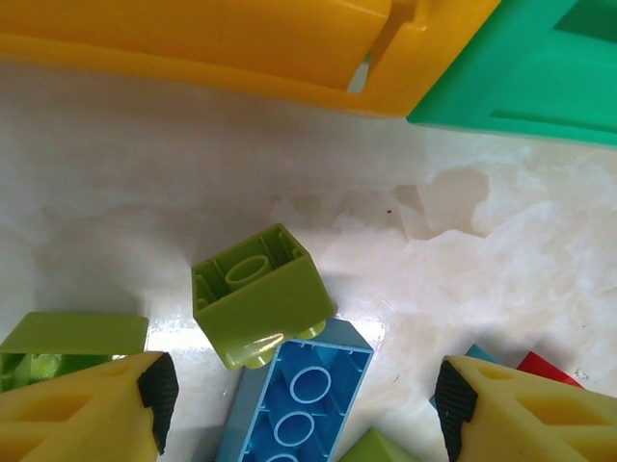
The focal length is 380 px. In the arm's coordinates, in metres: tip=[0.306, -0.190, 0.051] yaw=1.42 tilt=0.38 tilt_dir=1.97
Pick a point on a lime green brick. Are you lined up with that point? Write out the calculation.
Lime green brick: pixel (260, 295)
Going straight down, the gripper lands at: (292, 349)
Gap right in the image ~ -0.010 m
Gap up in the image ~ 0.019 m
Image right, in the arm's axes = (cos(yaw), sin(yaw)) = (cos(1.42), sin(1.42)) = (0.150, 0.989)
Image up, in the arm's axes = (-sin(yaw), cos(yaw)) = (-0.989, 0.150)
Move = gap right * image right + gap up * image up = -0.010 * (0.150, 0.989) + 0.019 * (-0.989, 0.150) = (-0.020, -0.007) m
Goal = tip + move = (0.306, -0.190) + (-0.020, -0.007) = (0.286, -0.197) m
Length of the move = sqrt((-0.020)**2 + (-0.007)**2) = 0.021 m
Lined up (within 0.02 m)? 0.021 >= 0.02, so no
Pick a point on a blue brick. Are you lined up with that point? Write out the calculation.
Blue brick: pixel (292, 404)
Going straight down, the gripper lands at: (292, 349)
Gap right in the image ~ 0.002 m
Gap up in the image ~ -0.024 m
Image right, in the arm's axes = (cos(yaw), sin(yaw)) = (cos(1.42), sin(1.42)) = (0.150, 0.989)
Image up, in the arm's axes = (-sin(yaw), cos(yaw)) = (-0.989, 0.150)
Move = gap right * image right + gap up * image up = 0.002 * (0.150, 0.989) + (-0.024) * (-0.989, 0.150) = (0.024, -0.002) m
Goal = tip + move = (0.306, -0.190) + (0.024, -0.002) = (0.330, -0.192) m
Length of the move = sqrt(0.024**2 + (-0.002)**2) = 0.024 m
Lined up (within 0.02 m)? 0.024 >= 0.02, so no
